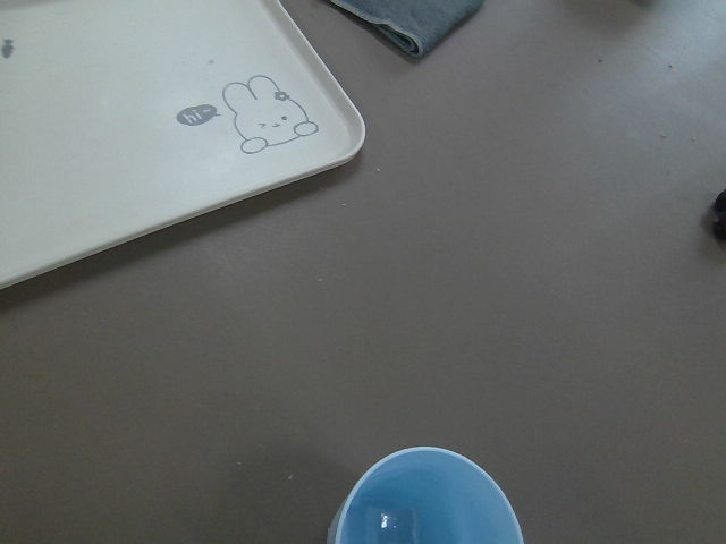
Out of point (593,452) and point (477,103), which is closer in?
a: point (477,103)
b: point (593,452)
b
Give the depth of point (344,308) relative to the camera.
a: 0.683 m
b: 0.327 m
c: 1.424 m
b
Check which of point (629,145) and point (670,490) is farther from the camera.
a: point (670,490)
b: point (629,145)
b
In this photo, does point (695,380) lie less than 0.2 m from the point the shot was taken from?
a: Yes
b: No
b
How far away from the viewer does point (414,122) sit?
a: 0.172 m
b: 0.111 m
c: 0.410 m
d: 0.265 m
c
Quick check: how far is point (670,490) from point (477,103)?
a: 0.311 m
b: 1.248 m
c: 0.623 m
a
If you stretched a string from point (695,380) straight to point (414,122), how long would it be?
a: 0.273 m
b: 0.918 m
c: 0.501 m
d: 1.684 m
a
